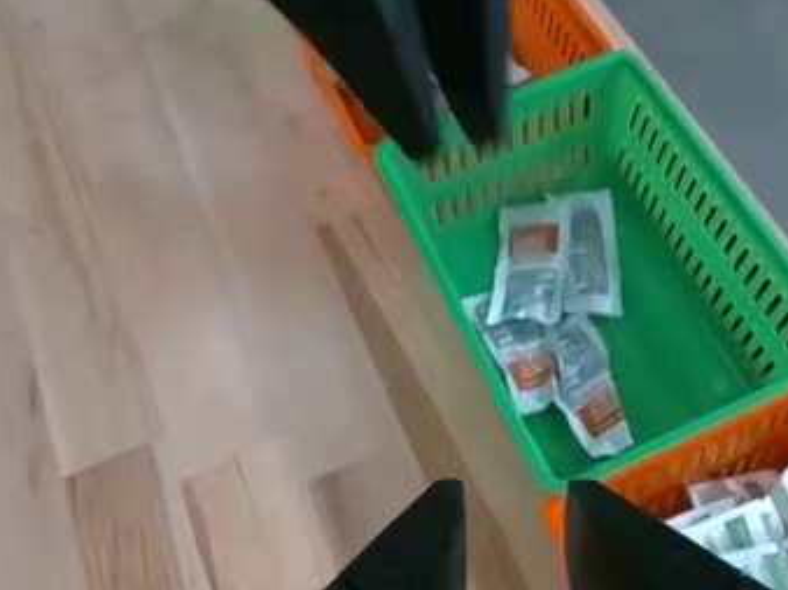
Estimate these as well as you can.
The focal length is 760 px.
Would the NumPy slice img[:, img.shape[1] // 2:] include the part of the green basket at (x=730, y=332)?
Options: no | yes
yes
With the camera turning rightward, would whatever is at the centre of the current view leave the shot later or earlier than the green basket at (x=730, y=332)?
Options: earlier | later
earlier
